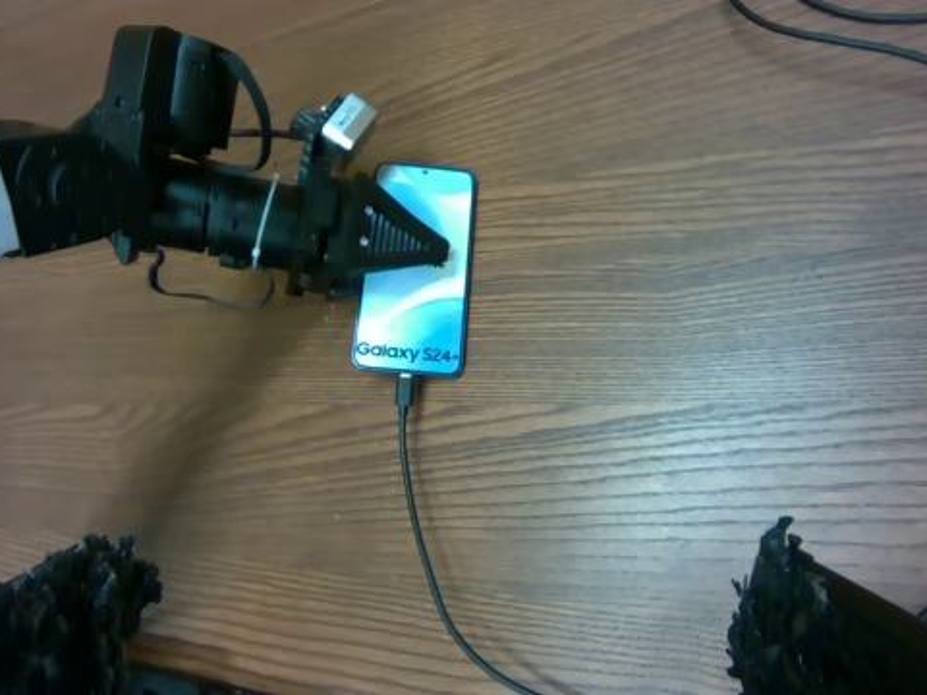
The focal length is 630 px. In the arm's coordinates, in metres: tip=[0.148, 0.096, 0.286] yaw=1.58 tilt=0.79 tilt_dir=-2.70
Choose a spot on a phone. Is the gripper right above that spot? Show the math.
Phone: at (410, 334)
Spot straight below the gripper: (652, 535)
Error right in the image ~ -0.150 m
Error up in the image ~ 0.133 m
Image right, in the arm's axes = (cos(yaw), sin(yaw)) = (cos(1.58), sin(1.58)) = (-0.009, 1.000)
Image up, in the arm's axes = (-sin(yaw), cos(yaw)) = (-1.000, -0.009)
Move = error right * image right + error up * image up = -0.150 * (-0.009, 1.000) + 0.133 * (-1.000, -0.009) = (-0.132, -0.151) m
Target = tip + move = (0.148, 0.096) + (-0.132, -0.151) = (0.016, -0.055) m
Length of the move = sqrt((-0.132)**2 + (-0.151)**2) = 0.201 m
Lined up (within 0.02 m)? 0.201 >= 0.02, so no
